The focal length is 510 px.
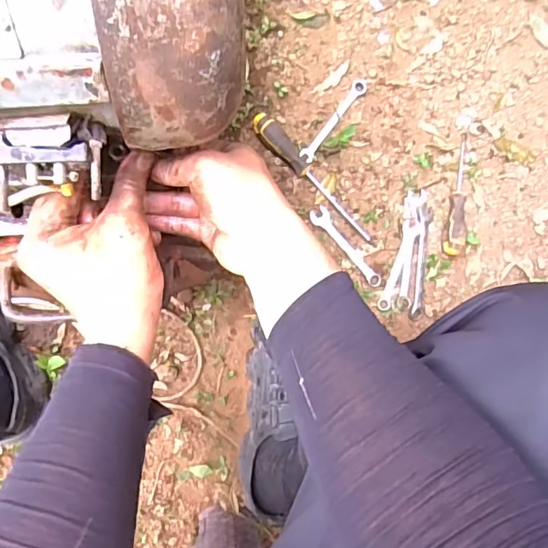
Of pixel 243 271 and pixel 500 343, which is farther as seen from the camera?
pixel 243 271

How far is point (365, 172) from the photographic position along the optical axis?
0.76 meters

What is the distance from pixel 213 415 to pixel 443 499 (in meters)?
0.51

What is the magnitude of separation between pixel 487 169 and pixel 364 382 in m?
0.60

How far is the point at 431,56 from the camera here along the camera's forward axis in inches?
30.07

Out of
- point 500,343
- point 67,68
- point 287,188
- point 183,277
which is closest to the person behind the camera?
point 67,68

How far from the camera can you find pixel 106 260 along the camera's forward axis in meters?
0.33

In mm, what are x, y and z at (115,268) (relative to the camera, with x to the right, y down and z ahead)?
(-104, -3, 332)

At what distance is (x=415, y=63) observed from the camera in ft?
2.50

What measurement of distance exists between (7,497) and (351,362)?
0.658 feet

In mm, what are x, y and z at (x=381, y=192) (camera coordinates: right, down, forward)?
(161, -122, 757)

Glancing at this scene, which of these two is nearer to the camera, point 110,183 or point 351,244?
point 110,183

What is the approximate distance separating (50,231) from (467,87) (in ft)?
2.22

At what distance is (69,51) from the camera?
0.805 ft

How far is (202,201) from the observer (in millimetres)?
351

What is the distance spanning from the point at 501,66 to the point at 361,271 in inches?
15.08

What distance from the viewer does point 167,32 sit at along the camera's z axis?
23.9 cm

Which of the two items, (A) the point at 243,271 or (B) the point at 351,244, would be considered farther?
(B) the point at 351,244

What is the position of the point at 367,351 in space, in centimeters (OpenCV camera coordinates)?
(5.5, 4.5, 29.6)

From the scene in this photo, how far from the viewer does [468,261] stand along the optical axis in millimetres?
768

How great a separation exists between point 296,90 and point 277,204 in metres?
0.46

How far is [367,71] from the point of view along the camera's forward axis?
2.471 ft

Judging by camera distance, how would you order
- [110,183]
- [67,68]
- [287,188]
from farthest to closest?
[287,188]
[110,183]
[67,68]
